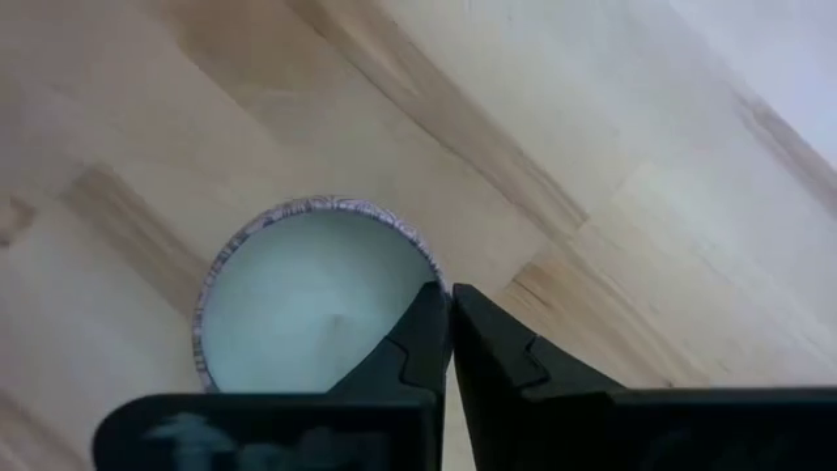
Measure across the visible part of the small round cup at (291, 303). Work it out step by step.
True size ≈ 6.4 cm
Opposite edges: (202, 378), (395, 218)
Size in the image = √((395 - 202)² + (378 - 218)²) = 251 px
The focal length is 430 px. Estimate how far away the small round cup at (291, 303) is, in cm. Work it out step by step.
Distance from the camera = focal length · true size / size in the image = 430 · 6.4 / 251 = 11.0 cm
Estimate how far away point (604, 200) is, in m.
0.153
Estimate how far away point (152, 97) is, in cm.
14.4
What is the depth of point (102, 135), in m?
0.142
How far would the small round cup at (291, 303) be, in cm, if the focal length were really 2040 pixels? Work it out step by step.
Distance from the camera = focal length · true size / size in the image = 2040 · 6.4 / 251 = 52.0 cm
